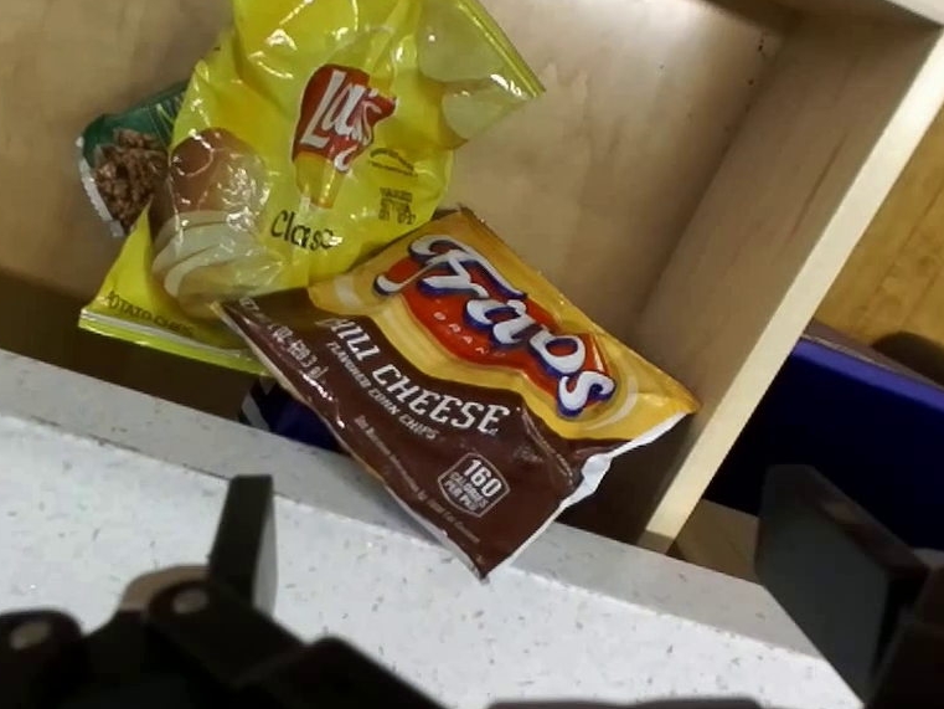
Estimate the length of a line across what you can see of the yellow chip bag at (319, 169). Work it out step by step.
Actual size ≈ 10.0 cm
Edges: (180, 111), (430, 216)
Apparent size = √((430 − 180)² + (216 − 111)²) = 271 px
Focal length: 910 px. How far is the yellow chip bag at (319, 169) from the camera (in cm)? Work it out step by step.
Depth = focal length × actual size / apparent size = 910 × 10.0 / 271 = 33.6 cm
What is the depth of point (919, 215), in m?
1.09
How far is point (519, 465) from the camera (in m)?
0.28
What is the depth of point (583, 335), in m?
0.33
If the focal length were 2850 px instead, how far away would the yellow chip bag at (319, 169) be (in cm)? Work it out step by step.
Depth = focal length × actual size / apparent size = 2850 × 10.0 / 271 = 105.2 cm
